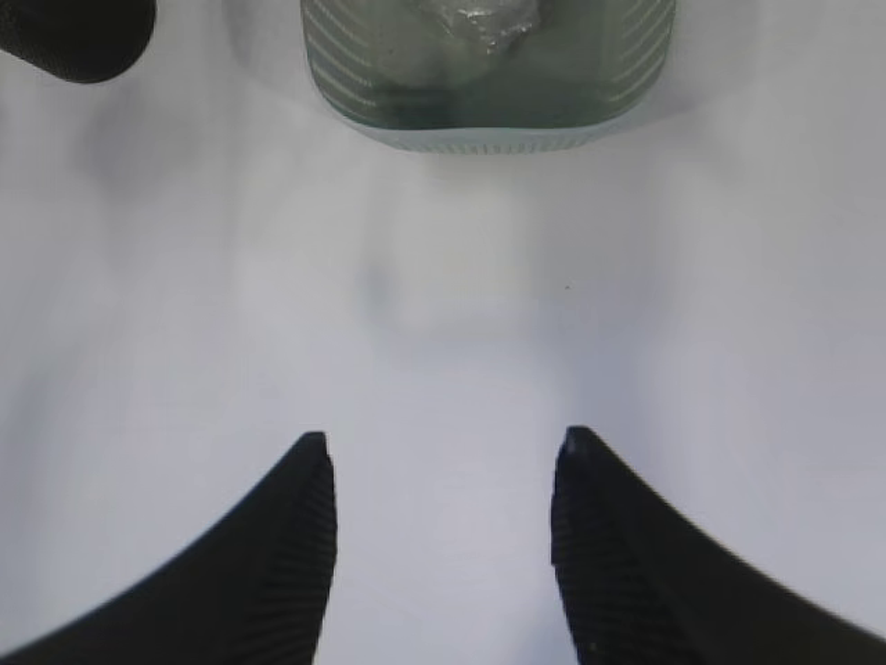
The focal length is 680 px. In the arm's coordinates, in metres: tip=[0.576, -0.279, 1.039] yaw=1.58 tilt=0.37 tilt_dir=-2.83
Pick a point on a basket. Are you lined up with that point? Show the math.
Basket: at (485, 71)
Spot straight below the gripper: (484, 320)
Offset right in the image ≈ 0.000 m
Offset up in the image ≈ 0.132 m
Image right, in the arm's axes = (cos(yaw), sin(yaw)) = (cos(1.58), sin(1.58)) = (-0.009, 1.000)
Image up, in the arm's axes = (-sin(yaw), cos(yaw)) = (-1.000, -0.009)
Move = offset right * image right + offset up * image up = 0.000 * (-0.009, 1.000) + 0.132 * (-1.000, -0.009) = (-0.132, -0.001) m
Goal = tip + move = (0.576, -0.279) + (-0.132, -0.001) = (0.444, -0.280) m
Length of the move = sqrt((-0.132)^2 + (-0.001)^2) = 0.132 m
Lined up (within 0.02 m)? 0.132 >= 0.02, so no
